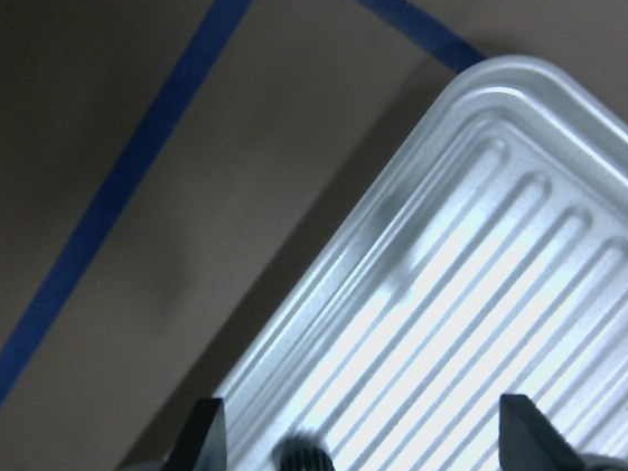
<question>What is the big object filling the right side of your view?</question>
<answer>It is a ribbed metal tray.</answer>
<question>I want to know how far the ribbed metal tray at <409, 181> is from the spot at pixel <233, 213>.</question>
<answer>6.2 cm</answer>
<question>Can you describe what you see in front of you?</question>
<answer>I see a silvery metal tray with raised parallel ribs lying on a dull brownish surface marked with blue lines. The dark tips of my gripper show along the bottom edge. Between them, at the bottom of the view, is a small dark ridged object.</answer>
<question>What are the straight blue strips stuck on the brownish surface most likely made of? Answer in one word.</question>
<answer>Tape</answer>
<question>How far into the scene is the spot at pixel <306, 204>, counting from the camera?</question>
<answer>18.1 cm</answer>
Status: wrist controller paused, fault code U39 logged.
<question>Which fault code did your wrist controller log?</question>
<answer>The logged fault code is U39.</answer>
